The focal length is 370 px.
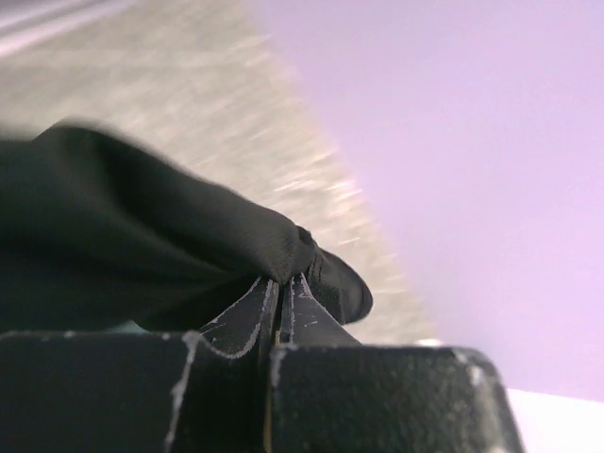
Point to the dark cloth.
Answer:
(142,241)

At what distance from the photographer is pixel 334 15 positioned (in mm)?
559

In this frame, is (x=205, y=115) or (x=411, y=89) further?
(x=411, y=89)

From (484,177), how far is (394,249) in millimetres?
266

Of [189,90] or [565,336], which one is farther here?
[565,336]

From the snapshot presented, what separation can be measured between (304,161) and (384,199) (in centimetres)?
19.0

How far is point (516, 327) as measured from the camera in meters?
0.816

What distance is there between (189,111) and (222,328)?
0.488 meters

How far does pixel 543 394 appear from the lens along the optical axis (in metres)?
0.916

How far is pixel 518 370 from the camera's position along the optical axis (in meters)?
0.907

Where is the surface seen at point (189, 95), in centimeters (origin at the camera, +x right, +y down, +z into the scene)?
(-15.6, -18.7, 51.6)

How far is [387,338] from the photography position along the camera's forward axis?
808 millimetres

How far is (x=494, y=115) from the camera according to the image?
54.8cm

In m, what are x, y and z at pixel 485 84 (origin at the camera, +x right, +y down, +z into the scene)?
(0.266, -0.208, 0.526)

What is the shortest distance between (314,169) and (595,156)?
0.431 metres

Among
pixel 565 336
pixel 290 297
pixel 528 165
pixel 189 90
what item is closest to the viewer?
pixel 290 297

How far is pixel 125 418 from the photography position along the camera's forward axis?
0.029 metres

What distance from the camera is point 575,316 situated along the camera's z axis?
724mm
